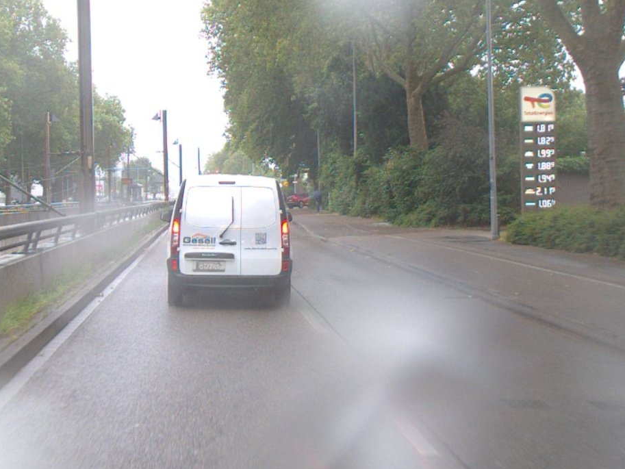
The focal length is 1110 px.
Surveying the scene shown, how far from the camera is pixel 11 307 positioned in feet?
37.6

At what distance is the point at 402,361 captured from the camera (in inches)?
420

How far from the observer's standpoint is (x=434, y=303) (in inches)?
654

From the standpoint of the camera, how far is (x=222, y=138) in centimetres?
1457

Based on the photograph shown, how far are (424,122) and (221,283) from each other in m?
37.5

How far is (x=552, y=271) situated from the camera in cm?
2046

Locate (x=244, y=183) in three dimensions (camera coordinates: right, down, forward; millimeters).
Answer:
(-907, -643, 14641)

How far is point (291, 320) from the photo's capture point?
46.7 feet

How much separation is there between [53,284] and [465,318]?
5.63 m

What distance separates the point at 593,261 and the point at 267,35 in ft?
112

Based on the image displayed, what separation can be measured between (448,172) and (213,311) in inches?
1234

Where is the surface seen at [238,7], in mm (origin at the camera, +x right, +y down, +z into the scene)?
(-3085, -9020, 45754)

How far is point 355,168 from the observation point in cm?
6672

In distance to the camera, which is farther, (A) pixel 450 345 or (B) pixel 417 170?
(B) pixel 417 170

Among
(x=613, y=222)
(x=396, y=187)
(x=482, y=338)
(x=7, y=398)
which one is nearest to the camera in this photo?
(x=7, y=398)

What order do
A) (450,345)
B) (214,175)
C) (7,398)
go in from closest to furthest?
(7,398) → (450,345) → (214,175)

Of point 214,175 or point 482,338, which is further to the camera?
point 214,175

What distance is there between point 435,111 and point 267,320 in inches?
1582

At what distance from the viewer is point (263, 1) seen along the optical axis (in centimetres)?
4592

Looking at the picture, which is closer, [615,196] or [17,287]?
[17,287]

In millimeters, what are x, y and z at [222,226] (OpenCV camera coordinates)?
(-1196, -100, 14540)

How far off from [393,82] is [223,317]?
42101 millimetres

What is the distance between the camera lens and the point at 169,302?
14499mm
